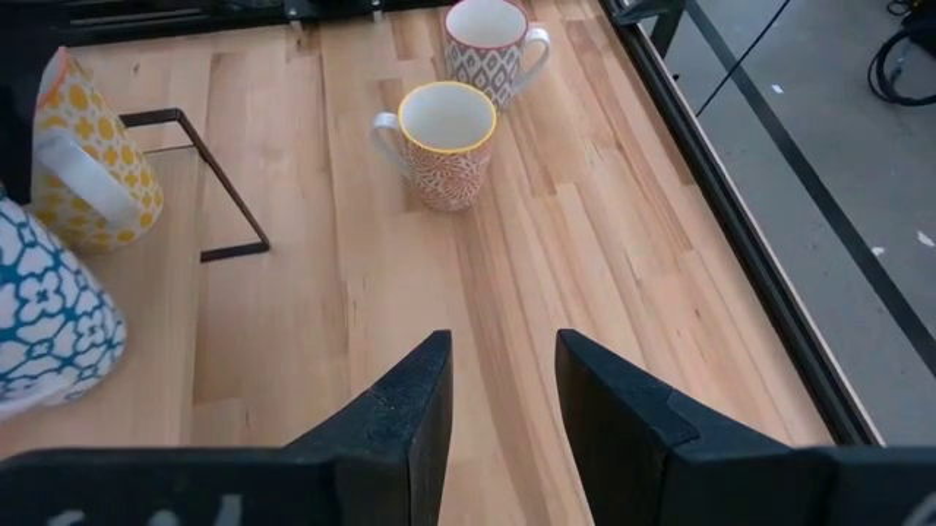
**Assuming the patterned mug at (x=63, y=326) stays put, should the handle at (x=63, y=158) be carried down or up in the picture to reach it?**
down

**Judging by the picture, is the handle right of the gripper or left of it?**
left

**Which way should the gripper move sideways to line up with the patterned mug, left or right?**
left

